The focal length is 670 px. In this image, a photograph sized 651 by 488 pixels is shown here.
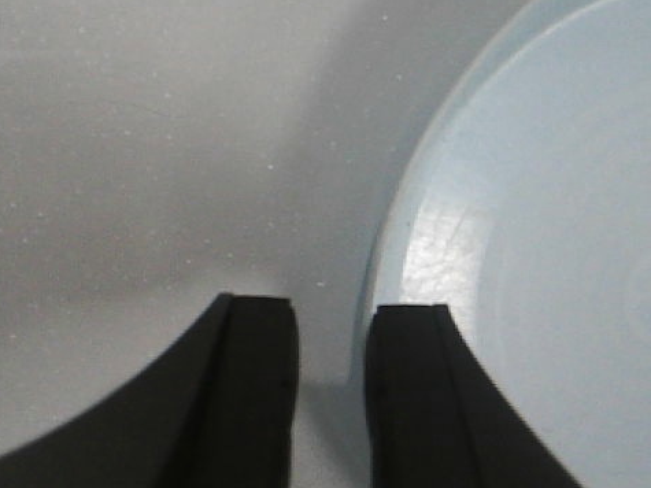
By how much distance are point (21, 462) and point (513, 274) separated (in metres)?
0.119

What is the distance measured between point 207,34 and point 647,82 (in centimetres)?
10.8

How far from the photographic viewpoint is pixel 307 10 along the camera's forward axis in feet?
0.464

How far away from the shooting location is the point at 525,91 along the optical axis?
155mm

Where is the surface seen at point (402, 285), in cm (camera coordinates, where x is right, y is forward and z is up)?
(1.8, 15.4, -1.0)

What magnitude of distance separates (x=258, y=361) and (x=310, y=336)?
0.061 metres

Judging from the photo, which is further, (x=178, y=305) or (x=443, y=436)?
(x=178, y=305)

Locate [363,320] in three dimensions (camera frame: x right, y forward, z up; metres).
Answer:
(0.009, 0.154, -0.017)

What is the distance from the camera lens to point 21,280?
0.137 meters

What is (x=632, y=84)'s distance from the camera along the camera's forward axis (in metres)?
0.162

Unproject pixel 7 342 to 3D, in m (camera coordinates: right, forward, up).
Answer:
(-0.063, 0.139, -0.019)

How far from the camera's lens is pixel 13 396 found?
0.463 ft

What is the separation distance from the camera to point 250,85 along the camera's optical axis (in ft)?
0.464

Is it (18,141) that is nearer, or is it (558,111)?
(18,141)

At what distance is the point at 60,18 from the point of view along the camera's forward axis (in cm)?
12.9

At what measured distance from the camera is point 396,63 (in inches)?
5.90

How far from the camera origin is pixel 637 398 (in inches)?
6.97

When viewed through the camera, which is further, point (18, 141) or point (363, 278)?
point (363, 278)

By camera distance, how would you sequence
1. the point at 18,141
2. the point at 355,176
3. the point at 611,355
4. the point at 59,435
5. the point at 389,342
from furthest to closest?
the point at 611,355
the point at 355,176
the point at 18,141
the point at 389,342
the point at 59,435

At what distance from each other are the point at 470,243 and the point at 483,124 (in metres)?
0.028

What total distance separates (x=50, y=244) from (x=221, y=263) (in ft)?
0.112

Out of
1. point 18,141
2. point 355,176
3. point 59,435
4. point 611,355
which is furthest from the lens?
point 611,355

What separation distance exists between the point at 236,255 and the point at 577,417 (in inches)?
3.78
